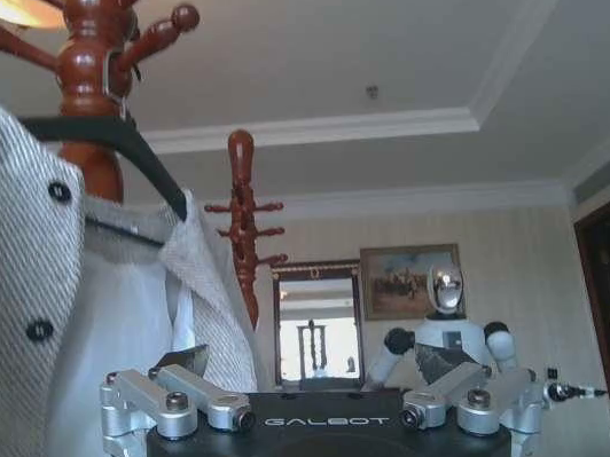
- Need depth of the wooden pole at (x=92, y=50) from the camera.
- 1.8 ft.
